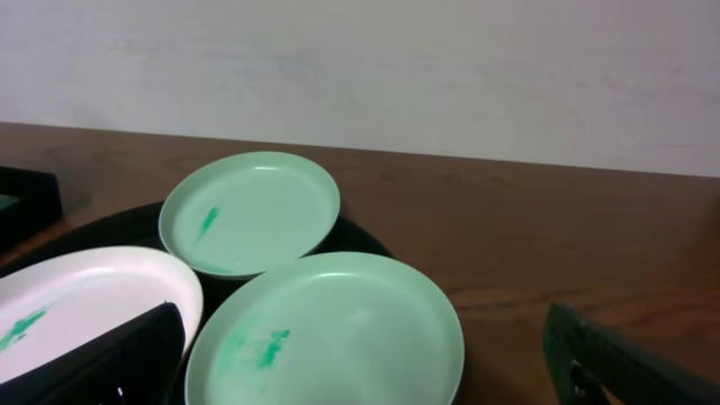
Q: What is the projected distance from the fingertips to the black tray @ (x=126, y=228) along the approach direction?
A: 0.260 m
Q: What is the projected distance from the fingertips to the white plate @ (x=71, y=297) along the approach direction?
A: 0.168 m
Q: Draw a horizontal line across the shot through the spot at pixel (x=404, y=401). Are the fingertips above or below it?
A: above
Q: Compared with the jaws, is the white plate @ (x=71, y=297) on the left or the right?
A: left
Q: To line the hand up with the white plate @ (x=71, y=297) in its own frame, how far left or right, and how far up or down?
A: left by 0.240 m and down by 0.128 m
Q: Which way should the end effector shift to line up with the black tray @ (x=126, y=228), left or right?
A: left
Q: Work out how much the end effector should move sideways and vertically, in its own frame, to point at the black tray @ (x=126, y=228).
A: left by 0.243 m and down by 0.113 m
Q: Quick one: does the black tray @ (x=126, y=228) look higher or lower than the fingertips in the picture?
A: higher
